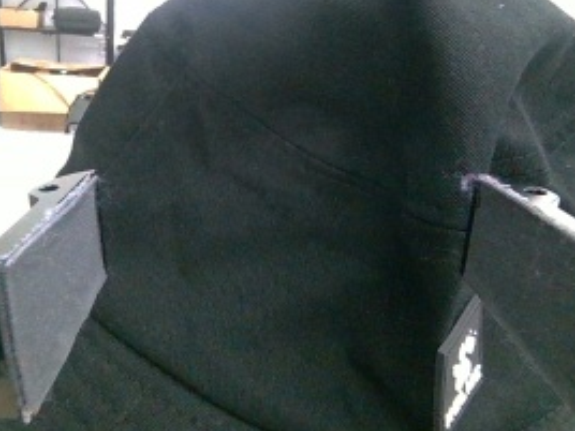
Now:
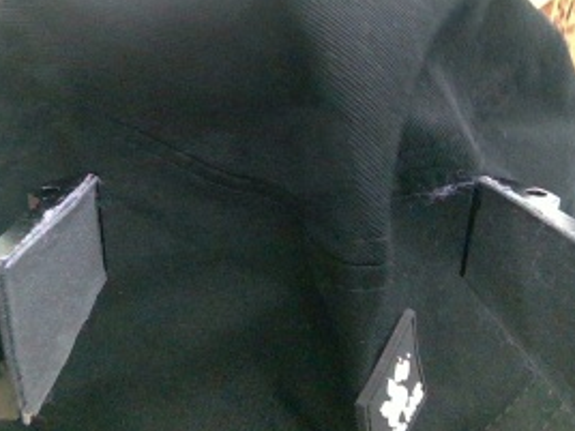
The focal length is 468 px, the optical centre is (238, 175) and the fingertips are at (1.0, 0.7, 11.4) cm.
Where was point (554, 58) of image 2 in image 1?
out of view
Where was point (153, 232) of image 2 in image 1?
[257, 207]
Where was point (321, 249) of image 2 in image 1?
[419, 219]
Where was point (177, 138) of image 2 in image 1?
[287, 129]
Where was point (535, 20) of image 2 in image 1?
out of view
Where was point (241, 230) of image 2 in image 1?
[331, 213]
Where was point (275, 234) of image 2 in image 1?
[364, 222]
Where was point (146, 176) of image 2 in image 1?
[257, 159]
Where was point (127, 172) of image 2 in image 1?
[242, 153]
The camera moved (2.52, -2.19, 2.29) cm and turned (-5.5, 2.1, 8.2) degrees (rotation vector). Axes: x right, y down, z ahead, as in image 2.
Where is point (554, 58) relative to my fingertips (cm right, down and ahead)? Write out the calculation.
In image 1: out of view, so can't triangulate
Depth by eye ≈ 13.9 cm
Right of the camera = (x - centre x) × depth / focal length = (554 - 238) × 13.9 / 468 = 9.4 cm
Down from the camera = (y - centre y) × depth / focal length = (58 - 175) × 13.9 / 468 = -3.5 cm
From the fingertips = (right, down, depth) - fingertips = (9.4, -3.5, 13.9) - (1.0, 0.7, 11.4) = (8.4, -4.2, 2.5) cm
Is that point where the fingertips would close? no
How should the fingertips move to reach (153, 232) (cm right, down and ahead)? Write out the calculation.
In image 1: (257, 207)
Lens distortion: small
Corrected for the turn = (257, 207) rotated by (5.5, -2.1, -8.2) degrees = (241, 160)
Parallax in x = 241 - 153 = 88 px
Pixels from centre = 241 - 238 = 3 px
Depth = (focal length × move right - pixels from centre × move ahead) / parallax = (468 × 2.52 - 3 × 2.29) / 88 = (1179.36 - 6.87) / 88 = 1172.49 / 88 = 13.3 cm
Right of the camera = (x - centre x) × depth / focal length = (153 - 238) × 13.3 / 468 = -2.4 cm
Down from the camera = (y - centre y) × depth / focal length = (232 - 175) × 13.3 / 468 = 1.6 cm
From the fingertips = (right, down, depth) - fingertips = (-2.4, 1.6, 13.3) - (1.0, 0.7, 11.4) = (-3.4, 0.9, 1.9) cm
Is that point where the fingertips would close? no
